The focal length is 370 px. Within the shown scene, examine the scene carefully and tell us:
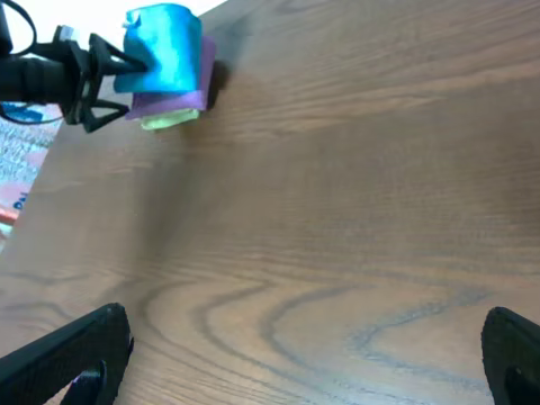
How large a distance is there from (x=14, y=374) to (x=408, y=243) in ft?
0.916

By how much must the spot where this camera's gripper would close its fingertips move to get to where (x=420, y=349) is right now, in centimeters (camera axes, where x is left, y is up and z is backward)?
(-10.2, -7.3, -16.4)

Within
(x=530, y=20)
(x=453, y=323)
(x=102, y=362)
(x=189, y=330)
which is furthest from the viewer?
(x=189, y=330)

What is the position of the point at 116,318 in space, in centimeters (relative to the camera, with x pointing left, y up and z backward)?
(3.8, -2.9, -9.4)

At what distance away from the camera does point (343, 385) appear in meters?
0.284

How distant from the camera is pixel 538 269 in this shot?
23.1cm

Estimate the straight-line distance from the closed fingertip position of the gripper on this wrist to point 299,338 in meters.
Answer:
0.246

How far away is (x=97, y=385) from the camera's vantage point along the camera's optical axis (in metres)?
0.087

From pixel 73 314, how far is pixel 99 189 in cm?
22.6

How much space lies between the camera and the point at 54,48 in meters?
0.502

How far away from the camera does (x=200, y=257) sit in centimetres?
45.0

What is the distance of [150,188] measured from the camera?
1.924ft

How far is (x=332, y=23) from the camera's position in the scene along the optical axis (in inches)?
18.50

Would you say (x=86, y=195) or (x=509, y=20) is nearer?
(x=509, y=20)

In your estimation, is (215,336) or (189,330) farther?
(189,330)

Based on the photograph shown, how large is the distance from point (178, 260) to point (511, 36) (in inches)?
17.00

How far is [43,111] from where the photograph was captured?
1183mm

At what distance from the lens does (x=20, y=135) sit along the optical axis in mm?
1147

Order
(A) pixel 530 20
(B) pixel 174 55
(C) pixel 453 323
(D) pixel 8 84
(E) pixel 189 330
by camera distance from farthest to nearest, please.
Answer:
1. (B) pixel 174 55
2. (D) pixel 8 84
3. (E) pixel 189 330
4. (A) pixel 530 20
5. (C) pixel 453 323

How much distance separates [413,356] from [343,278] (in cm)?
8.5

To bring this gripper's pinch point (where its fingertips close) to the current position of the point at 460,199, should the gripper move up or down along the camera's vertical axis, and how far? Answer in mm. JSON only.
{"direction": "up", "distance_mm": 37}

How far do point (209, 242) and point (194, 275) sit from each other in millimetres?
42

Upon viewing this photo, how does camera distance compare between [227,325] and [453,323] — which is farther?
[227,325]

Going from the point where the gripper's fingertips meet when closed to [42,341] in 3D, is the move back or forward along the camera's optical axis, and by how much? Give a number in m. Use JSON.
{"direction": "back", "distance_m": 0.019}

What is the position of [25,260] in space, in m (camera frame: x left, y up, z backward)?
(0.492, -0.117, -0.779)

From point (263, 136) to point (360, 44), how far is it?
0.525 feet

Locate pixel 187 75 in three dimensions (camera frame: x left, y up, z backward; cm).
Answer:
(11.4, 17.7, -52.0)
